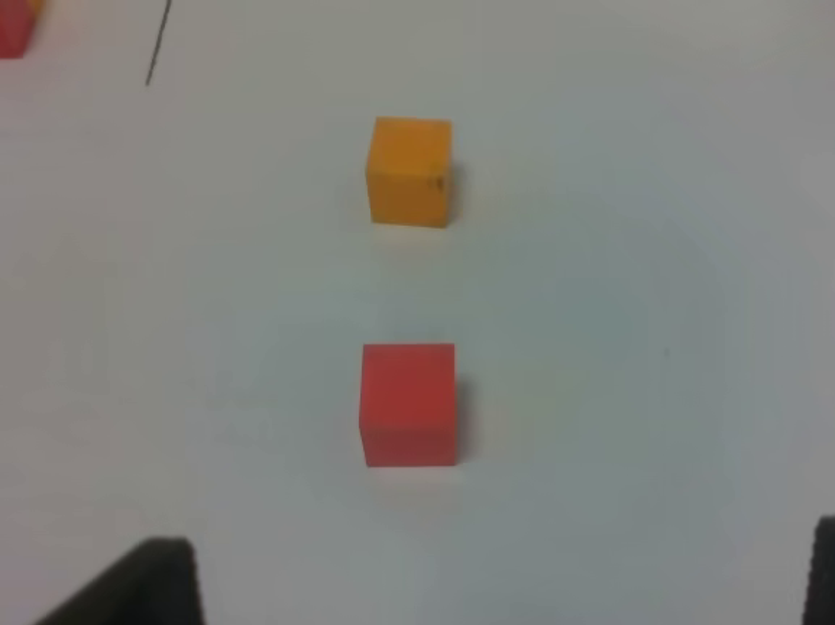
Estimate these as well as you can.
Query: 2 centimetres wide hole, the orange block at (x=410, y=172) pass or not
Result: No
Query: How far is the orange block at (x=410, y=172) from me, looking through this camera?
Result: 44.6 centimetres
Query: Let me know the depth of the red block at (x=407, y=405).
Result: 36.7 centimetres
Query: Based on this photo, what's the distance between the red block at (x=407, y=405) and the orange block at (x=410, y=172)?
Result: 13.8 centimetres
